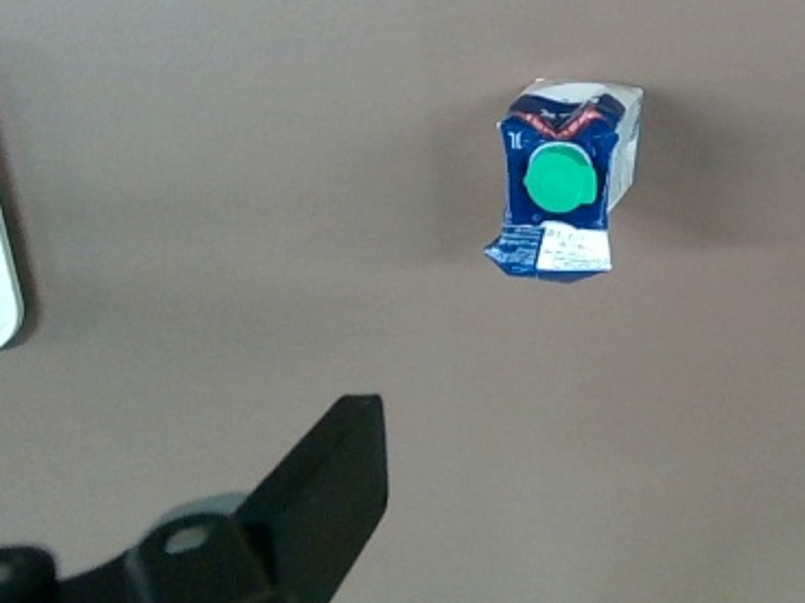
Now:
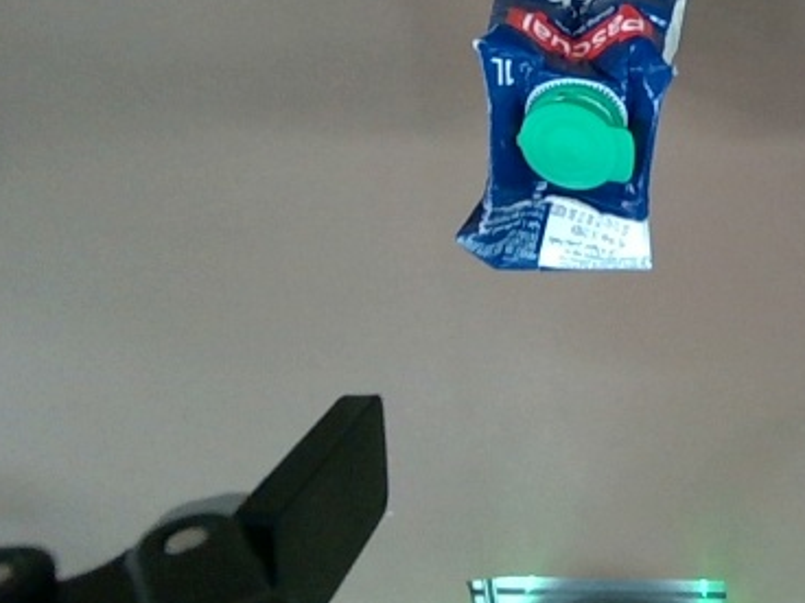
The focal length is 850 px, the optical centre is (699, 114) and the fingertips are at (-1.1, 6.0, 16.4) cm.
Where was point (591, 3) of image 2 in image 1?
[568, 116]
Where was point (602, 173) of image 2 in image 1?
[577, 198]
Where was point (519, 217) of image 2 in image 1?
[524, 238]
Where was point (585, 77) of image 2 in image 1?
[565, 141]
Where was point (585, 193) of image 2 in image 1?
[566, 215]
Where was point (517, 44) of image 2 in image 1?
[523, 125]
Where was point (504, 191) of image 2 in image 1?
[515, 217]
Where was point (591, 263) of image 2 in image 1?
[572, 265]
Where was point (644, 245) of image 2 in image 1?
[605, 251]
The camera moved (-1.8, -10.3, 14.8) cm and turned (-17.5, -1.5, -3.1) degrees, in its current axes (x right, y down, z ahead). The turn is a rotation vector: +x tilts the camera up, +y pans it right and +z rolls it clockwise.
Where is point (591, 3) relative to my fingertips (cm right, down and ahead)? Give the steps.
Same point in image 1: (568, 116)
Lens distortion: small
Without the rotation = (568, 116) rotated by (17.5, 1.5, 3.1) degrees = (592, -158)
Disparity in y = -158 - 3 = -161 px
Pixels from centre = -158 - 114 = -272 px
Depth = (focal length * move down - pixels from centre * move ahead) / disparity = (850 * (-10.3) - (-272) * 14.8) / (-161) = (-8755 - (-4025.6)) / (-161) = -4729.4 / (-161) = 29.4 cm
Right of the camera = (x - centre x) * depth / focal length = (591 - 699) * 29.4 / 850 = -3.7 cm
Down from the camera = (y - centre y) * depth / focal length = (3 - 114) * 29.4 / 850 = -3.8 cm
From the fingertips = (right, down, depth) - fingertips = (-3.7, -3.8, 29.4) - (-1.1, 6.0, 16.4) = (-2.6, -9.8, 13.0) cm
Between the fingers? no
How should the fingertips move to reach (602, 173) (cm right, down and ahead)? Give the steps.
Same point in image 1: (577, 198)
Lens distortion: small
Without the rotation = (577, 198) rotated by (17.5, 1.5, 3.1) degrees = (601, -70)
Disparity in y = -70 - 173 = -243 px
Pixels from centre = -70 - 114 = -184 px
Depth = (focal length * move down - pixels from centre * move ahead) / disparity = (850 * (-10.3) - (-184) * 14.8) / (-243) = (-8755 - (-2723.2)) / (-243) = -6031.8 / (-243) = 24.8 cm
Right of the camera = (x - centre x) * depth / focal length = (602 - 699) * 24.8 / 850 = -2.8 cm
Down from the camera = (y - centre y) * depth / focal length = (173 - 114) * 24.8 / 850 = 1.7 cm
From the fingertips = (right, down, depth) - fingertips = (-2.8, 1.7, 24.8) - (-1.1, 6.0, 16.4) = (-1.7, -4.3, 8.4) cm
Between the fingers? no
